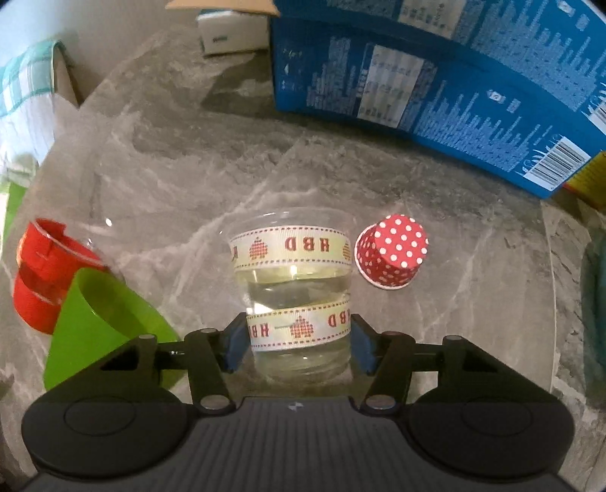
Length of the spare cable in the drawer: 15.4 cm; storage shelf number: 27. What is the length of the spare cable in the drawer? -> 15.4 cm
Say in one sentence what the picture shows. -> The picture shows a gripper at a grey marble-patterned surface among colourful cups and a blue printed box.
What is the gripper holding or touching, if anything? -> The gripper's fingers are closed around a clear plastic cup with printed bands.
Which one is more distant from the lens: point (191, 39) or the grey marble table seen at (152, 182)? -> point (191, 39)
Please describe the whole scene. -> A black gripper reaches over a grey marble-patterned surface, with a clear cup between its blue fingertips. Red and green cup-like items are on the left, and a small red cup with white polka dots is on the right. A large blue box with white text and a barcode is at the top right, and a checkered cloth is at the left edge.
